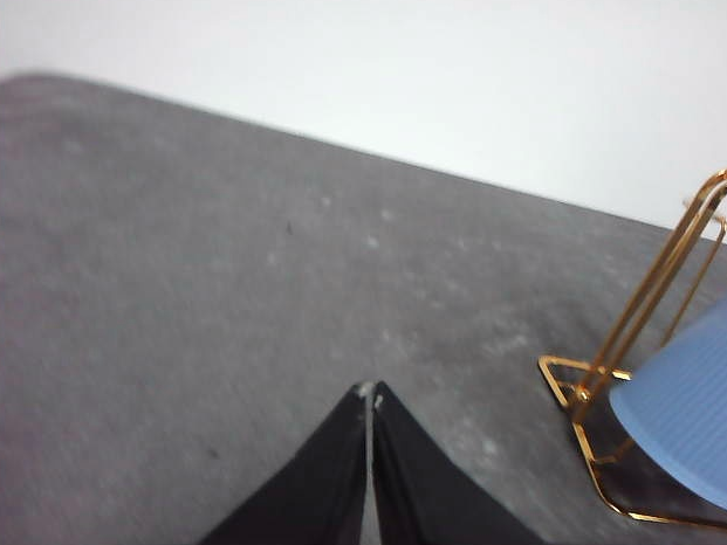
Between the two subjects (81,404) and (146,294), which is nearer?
(81,404)

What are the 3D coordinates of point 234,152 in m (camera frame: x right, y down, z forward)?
(-0.145, -0.135, 0.602)

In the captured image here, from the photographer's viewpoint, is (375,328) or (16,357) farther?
(375,328)

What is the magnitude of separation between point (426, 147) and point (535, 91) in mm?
156

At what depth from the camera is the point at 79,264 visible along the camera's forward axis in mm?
356

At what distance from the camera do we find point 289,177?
1.908 ft

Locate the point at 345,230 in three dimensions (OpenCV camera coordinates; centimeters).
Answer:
(-1.7, -4.0, 50.5)

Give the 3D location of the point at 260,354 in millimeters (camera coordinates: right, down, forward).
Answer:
(-63, 50, 325)

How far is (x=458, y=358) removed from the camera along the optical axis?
14.78 inches

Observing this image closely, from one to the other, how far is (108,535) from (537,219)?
590mm

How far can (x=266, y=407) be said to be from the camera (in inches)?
11.45

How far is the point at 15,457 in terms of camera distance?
0.756 feet

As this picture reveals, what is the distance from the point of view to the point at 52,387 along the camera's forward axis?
0.876 ft

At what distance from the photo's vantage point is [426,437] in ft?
0.31

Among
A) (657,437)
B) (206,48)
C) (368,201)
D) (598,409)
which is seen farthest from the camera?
(206,48)

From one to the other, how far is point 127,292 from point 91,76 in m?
0.48

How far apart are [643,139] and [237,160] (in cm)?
54.1

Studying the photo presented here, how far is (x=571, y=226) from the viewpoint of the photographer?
0.69 m

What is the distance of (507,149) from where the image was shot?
2.402 feet

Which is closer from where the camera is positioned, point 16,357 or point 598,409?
point 16,357

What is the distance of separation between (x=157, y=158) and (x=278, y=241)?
177 millimetres

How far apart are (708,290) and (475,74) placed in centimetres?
38.3

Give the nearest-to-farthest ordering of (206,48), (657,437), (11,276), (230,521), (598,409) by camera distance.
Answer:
1. (230,521)
2. (657,437)
3. (11,276)
4. (598,409)
5. (206,48)
